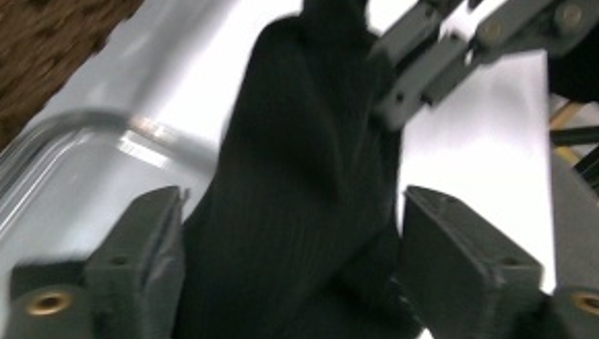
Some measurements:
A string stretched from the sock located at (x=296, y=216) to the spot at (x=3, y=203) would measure nine centimetres.
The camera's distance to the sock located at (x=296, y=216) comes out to thirteen centimetres.
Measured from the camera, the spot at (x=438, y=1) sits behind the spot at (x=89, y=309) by ten centimetres.
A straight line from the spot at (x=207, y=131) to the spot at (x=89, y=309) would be twelve centimetres long.
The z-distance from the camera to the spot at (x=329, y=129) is fourteen centimetres.
